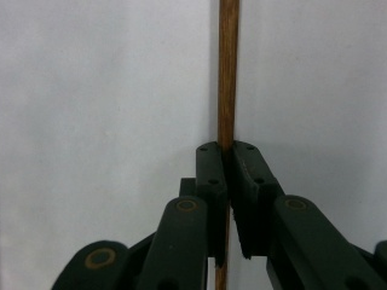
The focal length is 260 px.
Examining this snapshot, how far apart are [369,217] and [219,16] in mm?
105

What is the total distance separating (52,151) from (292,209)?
9.5 centimetres

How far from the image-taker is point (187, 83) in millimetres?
100

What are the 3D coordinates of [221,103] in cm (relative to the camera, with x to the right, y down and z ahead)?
(1.1, -1.6, 10.1)

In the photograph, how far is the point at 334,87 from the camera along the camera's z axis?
0.321 ft

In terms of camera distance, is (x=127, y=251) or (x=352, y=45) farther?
(x=352, y=45)

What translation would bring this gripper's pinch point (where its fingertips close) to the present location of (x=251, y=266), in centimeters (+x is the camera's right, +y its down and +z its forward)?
(1.2, 4.6, 0.1)

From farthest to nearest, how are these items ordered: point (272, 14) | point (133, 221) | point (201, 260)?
point (133, 221)
point (272, 14)
point (201, 260)

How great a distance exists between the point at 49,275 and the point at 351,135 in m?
0.150

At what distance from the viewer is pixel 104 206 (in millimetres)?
116

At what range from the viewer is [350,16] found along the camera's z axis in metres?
0.091

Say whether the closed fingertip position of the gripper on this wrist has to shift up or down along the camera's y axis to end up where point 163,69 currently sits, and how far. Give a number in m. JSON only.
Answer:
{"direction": "up", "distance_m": 0.036}

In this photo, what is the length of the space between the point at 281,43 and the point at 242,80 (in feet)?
0.062

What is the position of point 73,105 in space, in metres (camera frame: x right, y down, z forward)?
(-0.047, -0.015, 0.104)

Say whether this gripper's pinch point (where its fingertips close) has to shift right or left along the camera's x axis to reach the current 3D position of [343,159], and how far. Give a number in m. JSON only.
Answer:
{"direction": "right", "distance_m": 0.048}

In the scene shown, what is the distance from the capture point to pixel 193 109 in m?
0.103

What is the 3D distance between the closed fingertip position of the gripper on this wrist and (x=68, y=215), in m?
0.073

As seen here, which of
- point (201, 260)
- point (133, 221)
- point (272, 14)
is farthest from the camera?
point (133, 221)

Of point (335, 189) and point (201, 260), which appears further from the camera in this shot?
point (335, 189)

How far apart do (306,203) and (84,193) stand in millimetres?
90

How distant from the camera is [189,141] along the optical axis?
106 millimetres

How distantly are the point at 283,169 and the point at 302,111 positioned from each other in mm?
25

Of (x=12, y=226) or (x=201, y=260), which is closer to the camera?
(x=201, y=260)

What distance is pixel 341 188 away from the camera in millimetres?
109

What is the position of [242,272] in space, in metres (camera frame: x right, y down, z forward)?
(0.021, 0.056, 0.113)

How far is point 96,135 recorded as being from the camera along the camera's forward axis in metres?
0.107

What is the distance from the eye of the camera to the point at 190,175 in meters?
0.110
